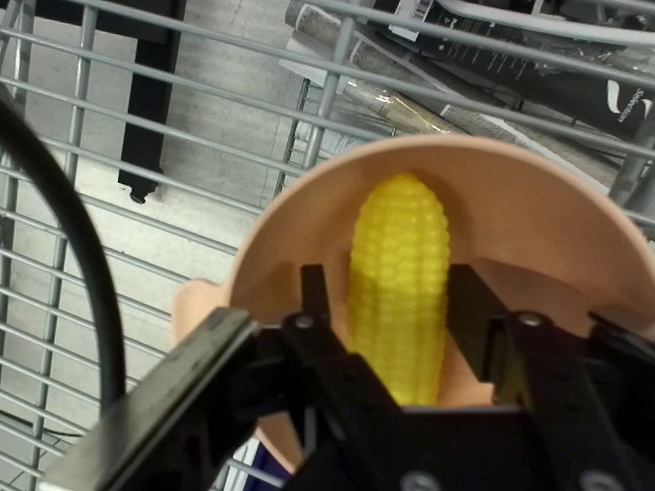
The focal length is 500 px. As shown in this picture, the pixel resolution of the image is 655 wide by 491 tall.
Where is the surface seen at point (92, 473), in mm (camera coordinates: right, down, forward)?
(-36, 35, 75)

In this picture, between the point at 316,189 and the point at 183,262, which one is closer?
the point at 316,189

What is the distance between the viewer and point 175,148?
919 millimetres

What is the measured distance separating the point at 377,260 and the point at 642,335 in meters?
0.072

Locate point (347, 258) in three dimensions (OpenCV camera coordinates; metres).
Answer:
(0.007, 0.005, 0.186)

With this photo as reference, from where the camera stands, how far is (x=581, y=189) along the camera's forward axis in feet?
0.405

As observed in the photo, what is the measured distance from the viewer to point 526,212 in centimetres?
14.9

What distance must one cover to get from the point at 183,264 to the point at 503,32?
702mm

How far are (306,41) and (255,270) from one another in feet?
1.993

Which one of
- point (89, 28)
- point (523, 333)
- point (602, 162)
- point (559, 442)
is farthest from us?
point (602, 162)

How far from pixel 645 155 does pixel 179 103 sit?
0.859 metres

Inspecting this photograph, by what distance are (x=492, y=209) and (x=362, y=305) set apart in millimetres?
51

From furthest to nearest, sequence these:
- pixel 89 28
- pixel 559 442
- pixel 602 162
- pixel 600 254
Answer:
pixel 602 162
pixel 89 28
pixel 600 254
pixel 559 442

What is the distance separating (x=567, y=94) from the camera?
0.567 m

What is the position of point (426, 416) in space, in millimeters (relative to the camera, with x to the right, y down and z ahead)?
(18, 32, 93)

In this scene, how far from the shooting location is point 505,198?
148mm

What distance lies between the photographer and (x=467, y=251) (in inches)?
7.03

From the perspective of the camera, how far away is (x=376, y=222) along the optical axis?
0.160 meters

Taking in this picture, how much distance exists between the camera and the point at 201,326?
121 millimetres

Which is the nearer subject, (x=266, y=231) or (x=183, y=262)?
(x=266, y=231)

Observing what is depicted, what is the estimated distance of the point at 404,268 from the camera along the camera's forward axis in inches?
6.23

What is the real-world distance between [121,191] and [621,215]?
97.4cm

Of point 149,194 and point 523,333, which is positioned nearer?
point 523,333
